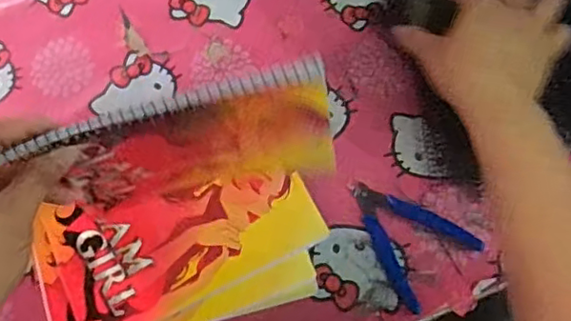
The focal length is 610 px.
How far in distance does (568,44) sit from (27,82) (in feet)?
1.632

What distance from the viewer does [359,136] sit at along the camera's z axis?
567 millimetres

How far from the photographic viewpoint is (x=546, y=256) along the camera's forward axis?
36.4 centimetres

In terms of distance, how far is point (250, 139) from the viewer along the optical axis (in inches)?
16.84

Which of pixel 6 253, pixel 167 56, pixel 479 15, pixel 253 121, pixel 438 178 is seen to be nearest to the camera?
pixel 6 253

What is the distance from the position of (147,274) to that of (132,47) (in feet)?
0.831

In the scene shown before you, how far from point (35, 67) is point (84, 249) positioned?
232 millimetres

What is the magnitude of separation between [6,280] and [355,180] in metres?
0.299

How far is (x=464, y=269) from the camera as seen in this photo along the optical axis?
1.676 feet

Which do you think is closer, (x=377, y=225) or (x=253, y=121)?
(x=253, y=121)

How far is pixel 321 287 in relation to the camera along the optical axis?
1.708 feet

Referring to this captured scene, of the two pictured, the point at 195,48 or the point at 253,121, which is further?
the point at 195,48

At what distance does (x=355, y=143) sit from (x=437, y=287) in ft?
0.483

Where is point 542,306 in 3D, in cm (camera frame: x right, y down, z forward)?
(15.2, 8.6, 36.0)

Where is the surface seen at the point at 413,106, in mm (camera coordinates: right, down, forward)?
(120, -51, 573)

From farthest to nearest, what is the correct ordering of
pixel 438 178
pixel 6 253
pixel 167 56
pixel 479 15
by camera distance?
pixel 167 56 → pixel 438 178 → pixel 479 15 → pixel 6 253

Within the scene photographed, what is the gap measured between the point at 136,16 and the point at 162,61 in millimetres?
60

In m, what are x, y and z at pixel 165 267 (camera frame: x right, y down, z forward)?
(-0.092, 0.082, 0.474)

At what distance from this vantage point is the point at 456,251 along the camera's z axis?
518 millimetres

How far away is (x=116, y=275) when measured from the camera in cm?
47.5

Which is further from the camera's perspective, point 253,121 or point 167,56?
point 167,56

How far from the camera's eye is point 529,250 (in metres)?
0.374

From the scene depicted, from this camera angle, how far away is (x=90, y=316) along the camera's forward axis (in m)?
0.465
